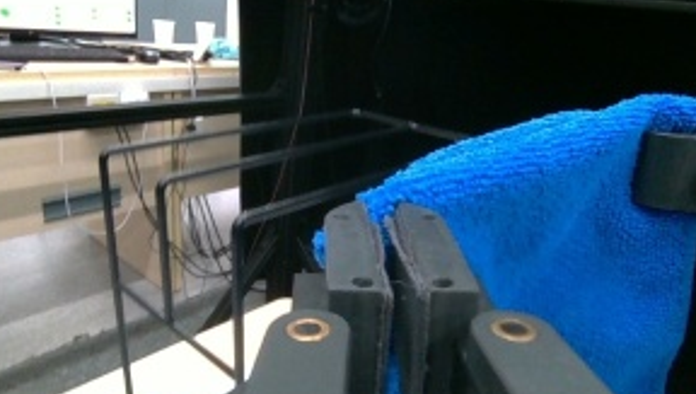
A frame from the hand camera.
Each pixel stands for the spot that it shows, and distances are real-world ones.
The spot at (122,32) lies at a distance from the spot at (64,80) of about 48 cm.
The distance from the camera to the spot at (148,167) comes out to 152 cm.
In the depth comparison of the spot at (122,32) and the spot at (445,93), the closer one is the spot at (445,93).
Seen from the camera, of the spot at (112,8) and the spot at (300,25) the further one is the spot at (112,8).
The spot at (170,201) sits 159 cm from the camera.
